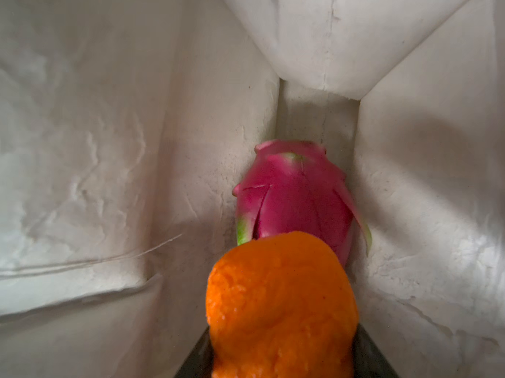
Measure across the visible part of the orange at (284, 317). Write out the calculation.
Actual span ≈ 4.9 cm
Edges: (207, 317), (358, 317)
Apparent span = 358 - 207 = 151 px
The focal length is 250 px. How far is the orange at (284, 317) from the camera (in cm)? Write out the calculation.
Depth = focal length × actual span / apparent span = 250 × 4.9 / 151 = 8.1 cm
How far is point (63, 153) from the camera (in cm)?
7.0
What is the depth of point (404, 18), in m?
0.110
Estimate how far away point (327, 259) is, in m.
0.087
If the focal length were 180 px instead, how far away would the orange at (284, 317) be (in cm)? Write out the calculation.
Depth = focal length × actual span / apparent span = 180 × 4.9 / 151 = 5.8 cm
